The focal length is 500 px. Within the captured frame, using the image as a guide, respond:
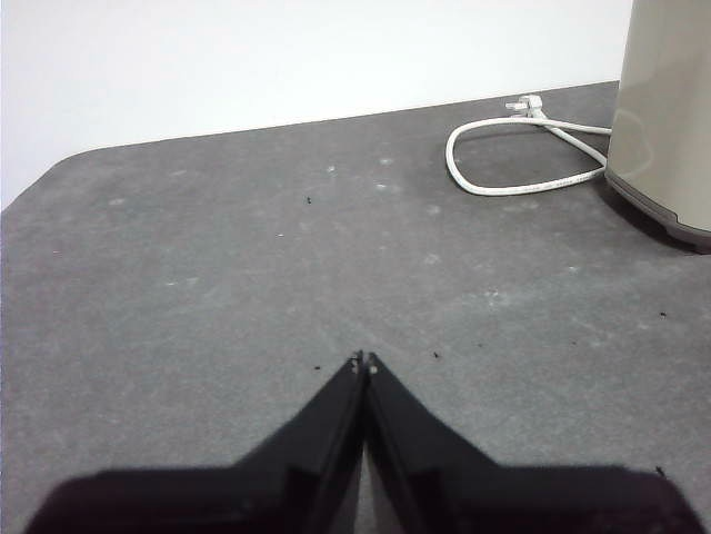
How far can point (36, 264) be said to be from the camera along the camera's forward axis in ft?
1.510

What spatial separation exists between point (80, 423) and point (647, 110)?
436 millimetres

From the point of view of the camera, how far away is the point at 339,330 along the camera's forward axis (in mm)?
339

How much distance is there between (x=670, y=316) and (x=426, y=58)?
543mm

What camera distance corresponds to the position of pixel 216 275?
415 millimetres

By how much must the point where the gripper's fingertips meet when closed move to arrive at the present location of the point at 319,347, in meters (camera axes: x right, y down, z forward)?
(-0.029, 0.025, 0.194)

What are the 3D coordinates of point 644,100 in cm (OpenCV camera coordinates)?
(21.0, -12.5, 37.8)

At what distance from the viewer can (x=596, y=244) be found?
397 mm

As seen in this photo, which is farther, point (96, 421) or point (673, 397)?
point (96, 421)

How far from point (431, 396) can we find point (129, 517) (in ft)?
0.800

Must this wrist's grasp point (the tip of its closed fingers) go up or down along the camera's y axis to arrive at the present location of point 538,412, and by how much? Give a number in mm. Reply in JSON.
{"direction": "down", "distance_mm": 49}

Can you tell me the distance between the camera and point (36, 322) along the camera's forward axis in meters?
0.384

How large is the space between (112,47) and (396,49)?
38.0 centimetres

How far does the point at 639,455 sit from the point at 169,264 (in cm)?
36.9

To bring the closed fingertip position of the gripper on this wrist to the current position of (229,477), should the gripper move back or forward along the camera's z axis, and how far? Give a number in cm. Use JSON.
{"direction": "back", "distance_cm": 7.7}

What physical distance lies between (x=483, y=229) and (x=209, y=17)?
48.5cm

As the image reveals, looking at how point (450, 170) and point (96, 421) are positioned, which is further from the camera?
point (450, 170)

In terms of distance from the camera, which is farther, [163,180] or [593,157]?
[163,180]

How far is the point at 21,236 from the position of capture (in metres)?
0.514

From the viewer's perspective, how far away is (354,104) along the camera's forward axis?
752mm

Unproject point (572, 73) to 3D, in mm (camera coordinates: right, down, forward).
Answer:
(321, -298, 780)

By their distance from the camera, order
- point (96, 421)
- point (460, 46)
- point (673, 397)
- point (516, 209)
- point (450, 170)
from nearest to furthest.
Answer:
1. point (673, 397)
2. point (96, 421)
3. point (516, 209)
4. point (450, 170)
5. point (460, 46)

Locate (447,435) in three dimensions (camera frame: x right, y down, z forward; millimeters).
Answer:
(15, 29, 88)

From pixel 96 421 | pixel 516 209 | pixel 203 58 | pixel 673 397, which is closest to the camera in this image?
pixel 673 397

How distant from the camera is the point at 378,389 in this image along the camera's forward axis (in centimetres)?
10.7

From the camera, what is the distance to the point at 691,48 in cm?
32.2

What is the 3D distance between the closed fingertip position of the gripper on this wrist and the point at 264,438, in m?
0.161
